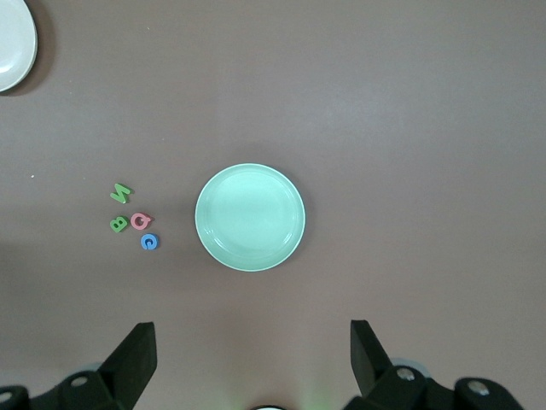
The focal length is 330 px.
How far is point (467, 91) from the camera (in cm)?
57.0
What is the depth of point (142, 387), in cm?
13.3
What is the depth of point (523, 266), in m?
0.616
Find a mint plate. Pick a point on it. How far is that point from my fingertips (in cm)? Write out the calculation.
Where the fingertips would meet: pixel (253, 326), depth: about 16.4 cm
Mint plate: pixel (249, 217), depth: about 61.7 cm
Ahead = object depth - fingertip depth = 61.7 - 16.4 = 45.3 cm
Right of the fingertips: about -3.6 cm
Down from the fingertips: about -3.9 cm
Straight-line distance = sqrt(ahead^2 + right^2 + down^2) = sqrt(45.3^2 + (-3.6)^2 + (-3.9)^2) = 45.6 cm
